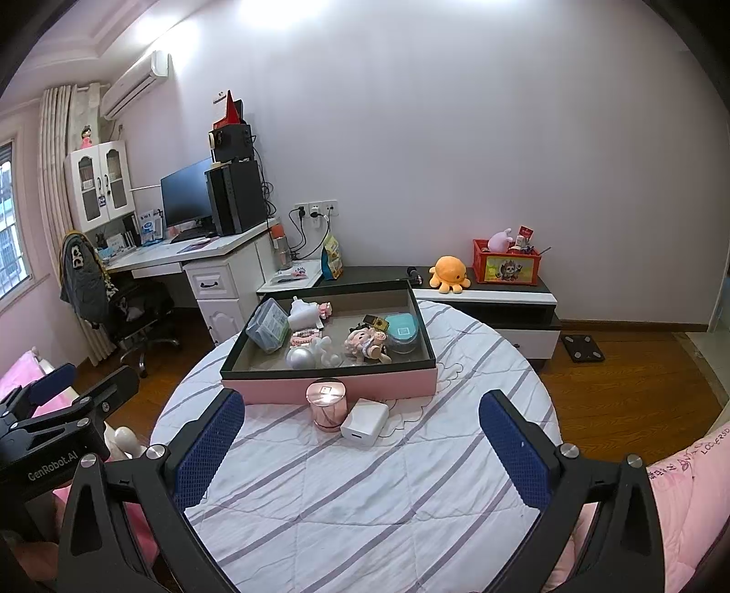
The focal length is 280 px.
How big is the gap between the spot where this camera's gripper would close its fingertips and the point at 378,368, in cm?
20.2

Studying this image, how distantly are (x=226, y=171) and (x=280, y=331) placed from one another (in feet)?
3.65

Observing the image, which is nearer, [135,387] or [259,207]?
[135,387]

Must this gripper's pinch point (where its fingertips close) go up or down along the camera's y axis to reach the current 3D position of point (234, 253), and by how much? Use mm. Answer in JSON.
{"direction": "up", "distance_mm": 312}

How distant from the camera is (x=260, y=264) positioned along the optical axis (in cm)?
142.4

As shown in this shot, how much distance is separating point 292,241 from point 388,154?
75.3 cm

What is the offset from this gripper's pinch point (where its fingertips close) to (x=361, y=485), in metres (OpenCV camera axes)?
(0.000, 0.140, 0.120)

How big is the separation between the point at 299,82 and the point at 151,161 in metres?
1.36

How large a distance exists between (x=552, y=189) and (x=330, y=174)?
1.22m

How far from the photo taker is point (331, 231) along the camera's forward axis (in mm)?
1549

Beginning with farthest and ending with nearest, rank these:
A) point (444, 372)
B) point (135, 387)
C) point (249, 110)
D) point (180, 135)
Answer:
1. point (180, 135)
2. point (249, 110)
3. point (444, 372)
4. point (135, 387)

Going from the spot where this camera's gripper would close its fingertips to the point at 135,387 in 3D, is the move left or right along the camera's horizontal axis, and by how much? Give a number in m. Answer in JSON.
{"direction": "left", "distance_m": 0.139}

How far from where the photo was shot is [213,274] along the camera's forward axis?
1199mm

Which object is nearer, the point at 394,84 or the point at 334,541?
the point at 334,541

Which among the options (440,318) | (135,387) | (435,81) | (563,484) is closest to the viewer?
(563,484)

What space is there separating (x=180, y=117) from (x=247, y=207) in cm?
104.8

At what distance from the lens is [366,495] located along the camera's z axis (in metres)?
0.24

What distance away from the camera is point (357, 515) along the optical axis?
219mm

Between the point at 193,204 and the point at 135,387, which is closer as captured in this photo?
the point at 135,387

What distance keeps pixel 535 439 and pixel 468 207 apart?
1480mm

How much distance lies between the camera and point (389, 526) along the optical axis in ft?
0.67

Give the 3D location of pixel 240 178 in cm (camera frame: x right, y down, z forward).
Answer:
(-60.9, -68.5, 122.7)

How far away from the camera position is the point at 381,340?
37.7cm

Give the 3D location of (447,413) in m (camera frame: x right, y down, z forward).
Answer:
(0.106, 0.123, 0.317)

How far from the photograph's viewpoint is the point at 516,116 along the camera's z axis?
1.00 metres

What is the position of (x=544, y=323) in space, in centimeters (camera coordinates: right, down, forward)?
(87.8, 4.9, 113.7)

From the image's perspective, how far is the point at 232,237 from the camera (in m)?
1.26
